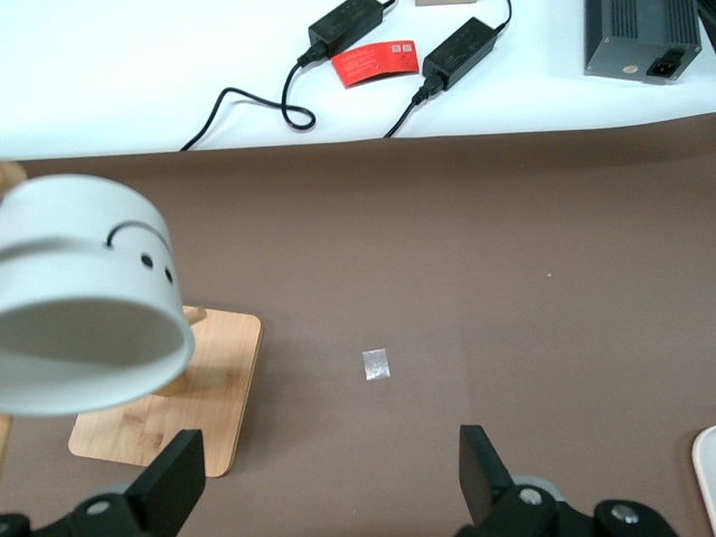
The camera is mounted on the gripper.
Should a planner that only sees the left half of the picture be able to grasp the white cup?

Yes

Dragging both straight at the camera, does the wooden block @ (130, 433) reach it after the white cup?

Yes

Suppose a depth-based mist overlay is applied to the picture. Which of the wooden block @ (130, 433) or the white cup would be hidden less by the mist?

The white cup

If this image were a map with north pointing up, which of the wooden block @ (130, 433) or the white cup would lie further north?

The white cup

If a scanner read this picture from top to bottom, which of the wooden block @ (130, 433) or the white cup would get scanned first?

The white cup

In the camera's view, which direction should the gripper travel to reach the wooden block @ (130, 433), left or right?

Left

